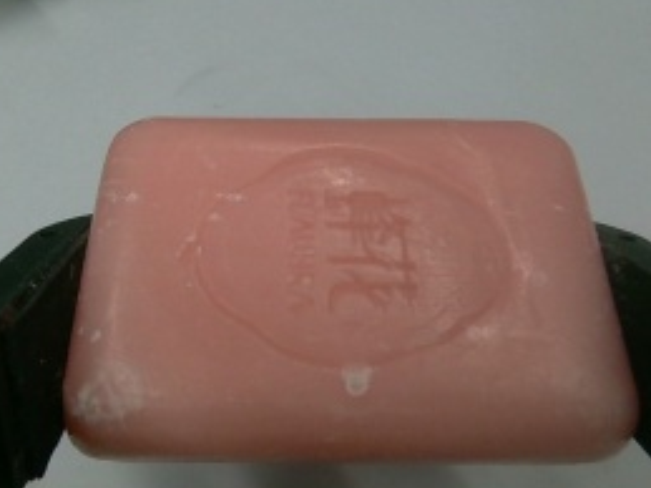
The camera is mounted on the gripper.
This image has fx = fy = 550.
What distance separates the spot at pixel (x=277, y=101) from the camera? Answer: around 20.1 cm
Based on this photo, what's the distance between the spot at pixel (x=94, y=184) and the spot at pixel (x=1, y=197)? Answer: around 3.2 cm
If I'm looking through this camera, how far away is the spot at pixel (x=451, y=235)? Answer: around 7.9 cm
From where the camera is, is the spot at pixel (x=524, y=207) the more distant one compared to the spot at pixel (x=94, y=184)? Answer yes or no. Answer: no
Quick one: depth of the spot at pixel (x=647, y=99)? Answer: around 20.0 cm
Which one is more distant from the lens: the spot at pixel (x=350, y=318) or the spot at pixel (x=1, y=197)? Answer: the spot at pixel (x=1, y=197)
